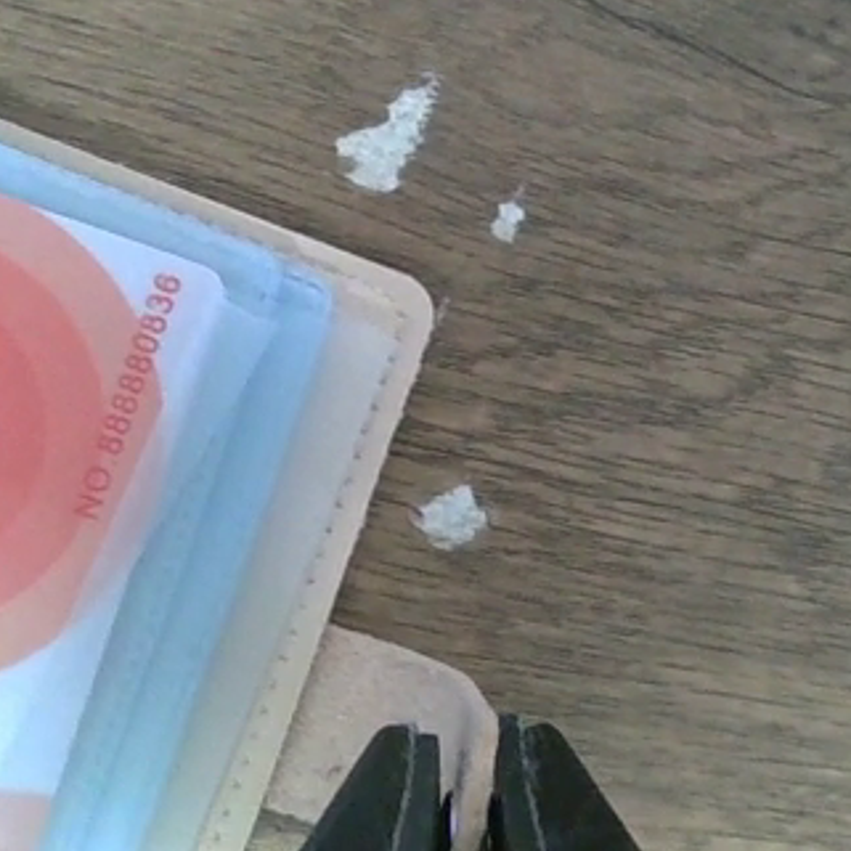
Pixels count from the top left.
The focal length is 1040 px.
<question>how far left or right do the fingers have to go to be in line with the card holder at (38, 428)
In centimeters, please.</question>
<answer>Left by 4.4 cm</answer>
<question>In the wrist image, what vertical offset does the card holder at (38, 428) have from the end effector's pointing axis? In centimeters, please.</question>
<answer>Up by 2.5 cm</answer>
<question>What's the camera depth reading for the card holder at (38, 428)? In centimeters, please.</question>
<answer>Around 10.6 cm</answer>
